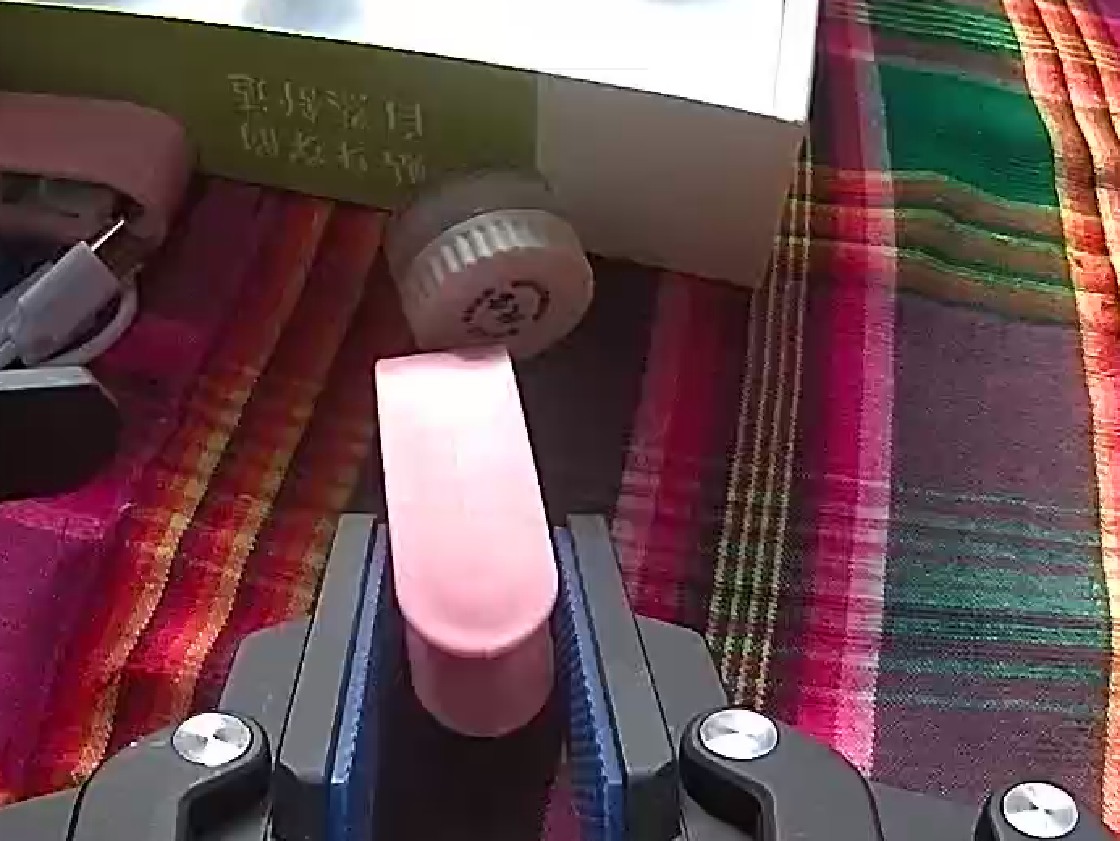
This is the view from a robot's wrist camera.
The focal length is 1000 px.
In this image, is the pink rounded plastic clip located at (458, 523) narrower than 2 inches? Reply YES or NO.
YES
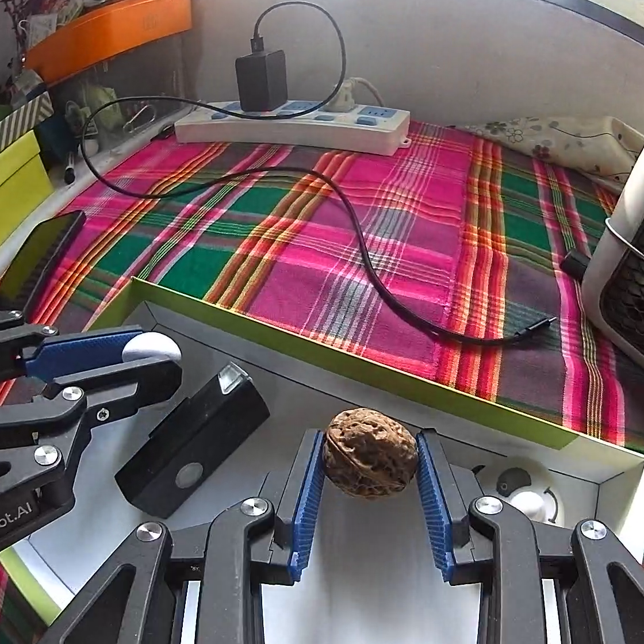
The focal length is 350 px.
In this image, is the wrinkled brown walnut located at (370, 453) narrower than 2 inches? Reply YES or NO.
YES
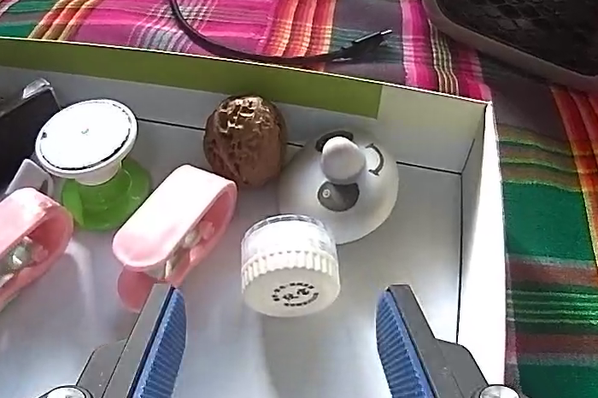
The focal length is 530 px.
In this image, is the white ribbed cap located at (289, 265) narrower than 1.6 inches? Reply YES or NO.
YES
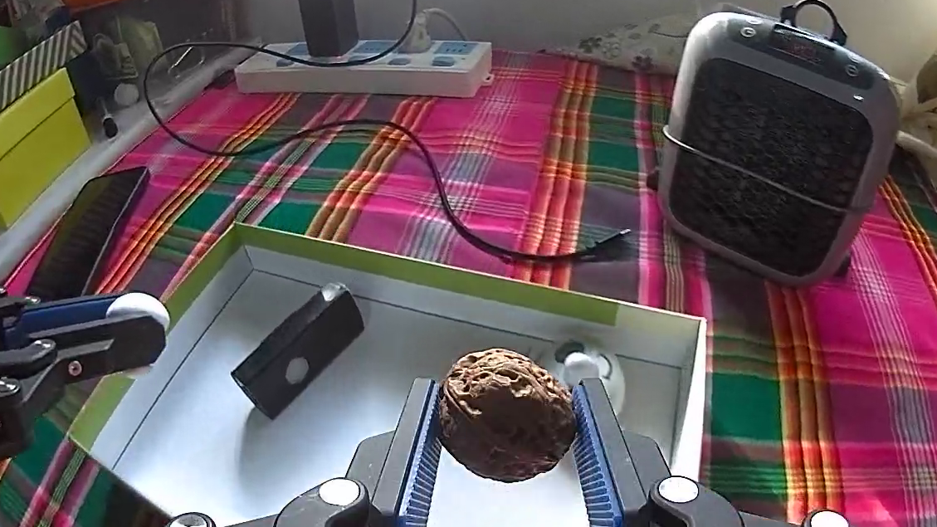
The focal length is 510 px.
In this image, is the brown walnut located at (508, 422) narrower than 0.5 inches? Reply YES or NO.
NO
